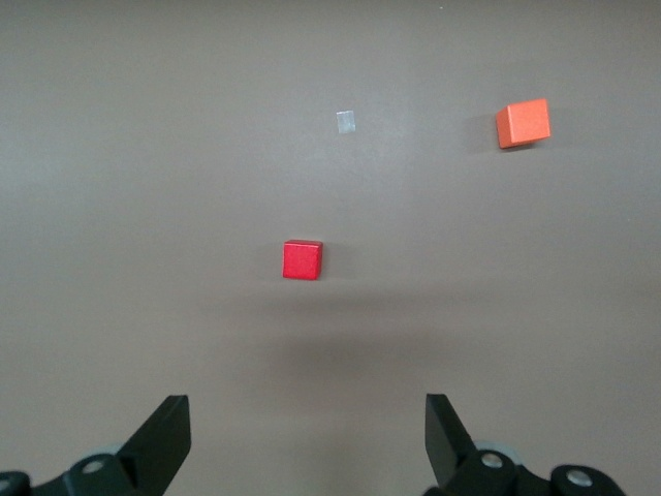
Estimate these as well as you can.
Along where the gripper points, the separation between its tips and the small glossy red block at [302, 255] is 15.2 in.
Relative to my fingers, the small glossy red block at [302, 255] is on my left.
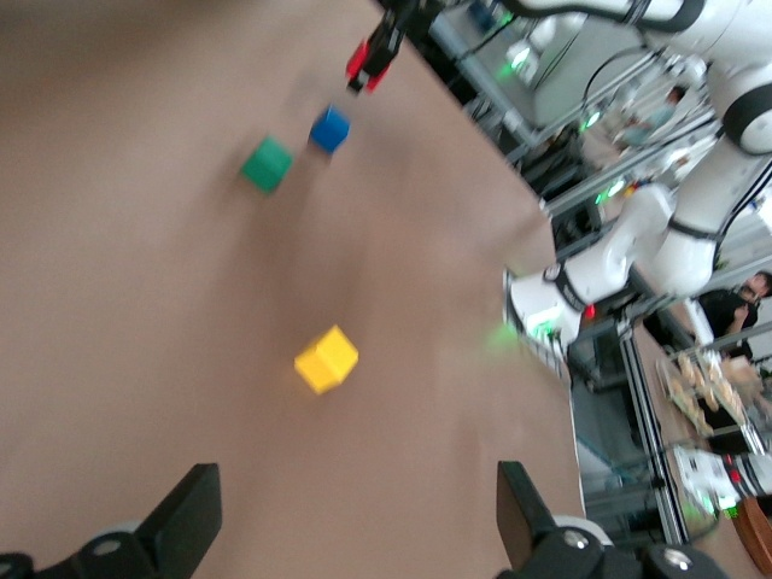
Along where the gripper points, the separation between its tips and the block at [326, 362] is 15.6 in.
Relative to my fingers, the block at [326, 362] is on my left.
